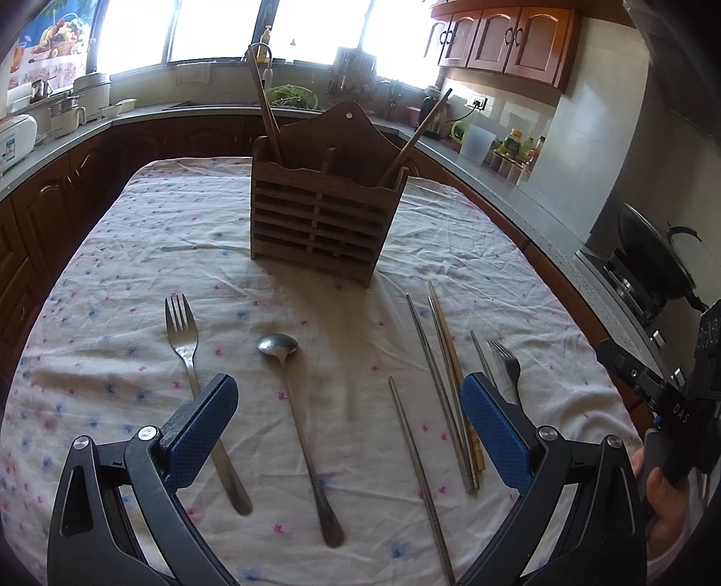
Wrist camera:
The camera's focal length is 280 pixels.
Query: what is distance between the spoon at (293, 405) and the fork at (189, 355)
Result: 95 mm
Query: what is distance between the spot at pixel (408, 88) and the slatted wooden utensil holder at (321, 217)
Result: 1828 mm
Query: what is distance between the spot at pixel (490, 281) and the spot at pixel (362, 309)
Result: 233 mm
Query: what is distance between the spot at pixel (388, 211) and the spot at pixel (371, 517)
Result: 254 mm
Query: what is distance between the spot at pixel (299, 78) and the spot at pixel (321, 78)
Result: 134 mm
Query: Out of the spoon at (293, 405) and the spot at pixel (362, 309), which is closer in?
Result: The spoon at (293, 405)
